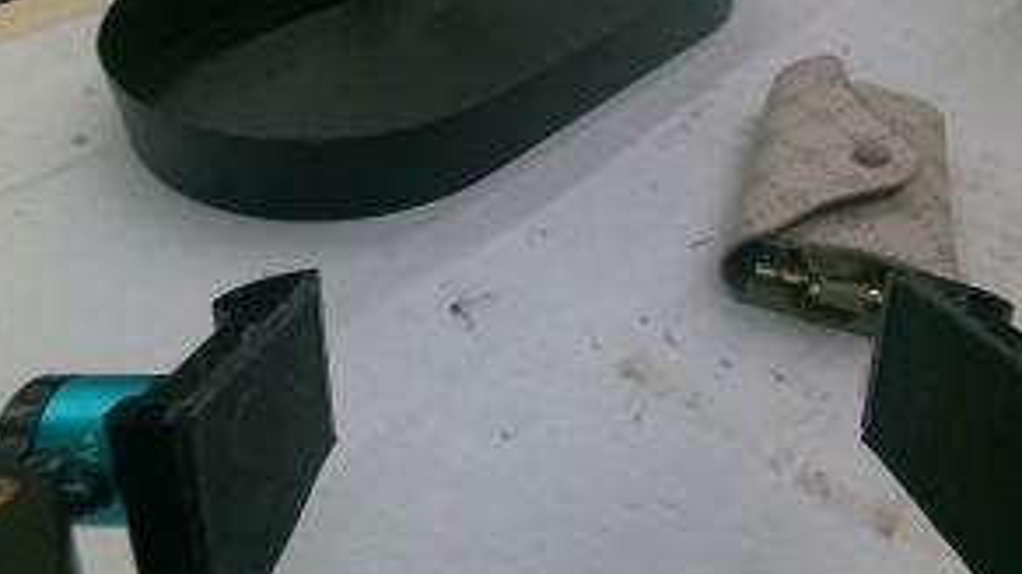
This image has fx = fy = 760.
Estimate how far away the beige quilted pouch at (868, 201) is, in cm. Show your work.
Actual size: about 5.8 cm
Edges: (751, 169), (951, 224)
Size in the image = sqrt((951 - 751)^2 + (224 - 169)^2) = 207 px
Distance = focal length * actual size / size in the image = 760 * 5.8 / 207 = 21.3 cm
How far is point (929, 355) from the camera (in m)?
0.09
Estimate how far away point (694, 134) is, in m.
0.28
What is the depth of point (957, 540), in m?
0.09
